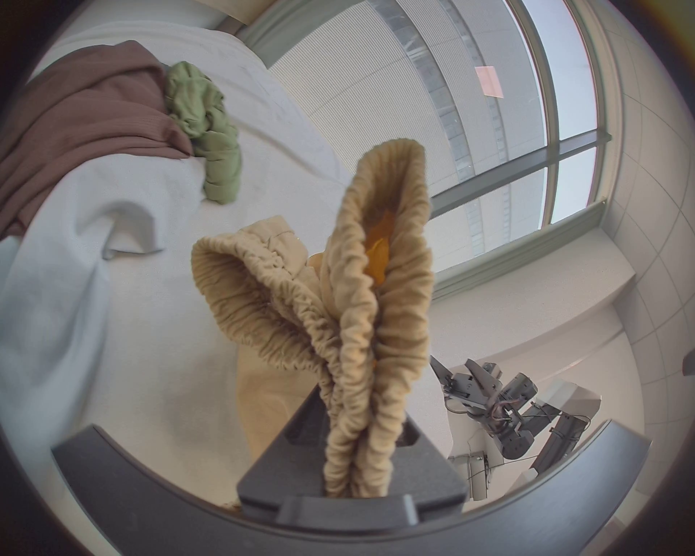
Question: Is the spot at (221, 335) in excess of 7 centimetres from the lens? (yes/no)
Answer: yes

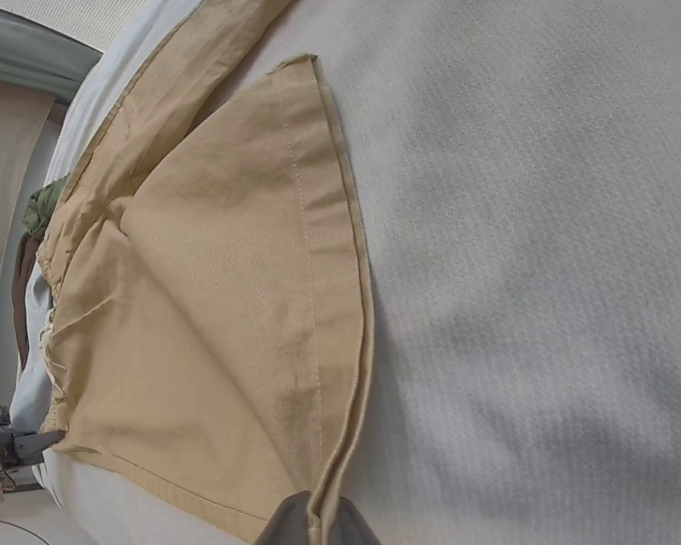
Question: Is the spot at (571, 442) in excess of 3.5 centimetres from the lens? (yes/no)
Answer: yes

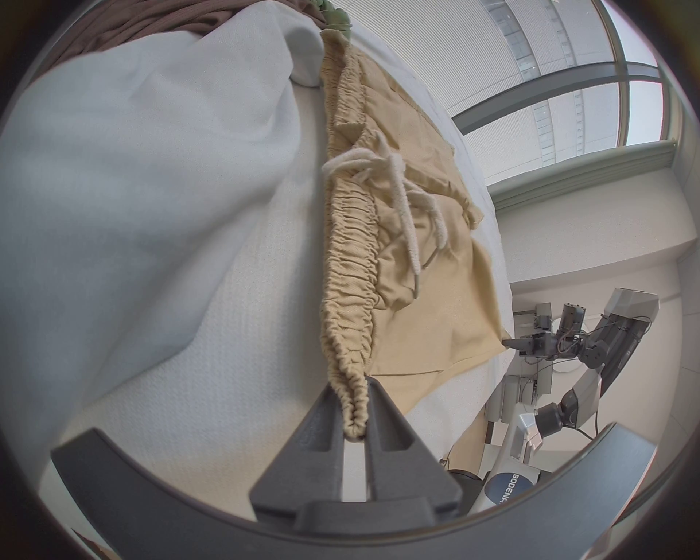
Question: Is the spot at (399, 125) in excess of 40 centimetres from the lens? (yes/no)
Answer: no

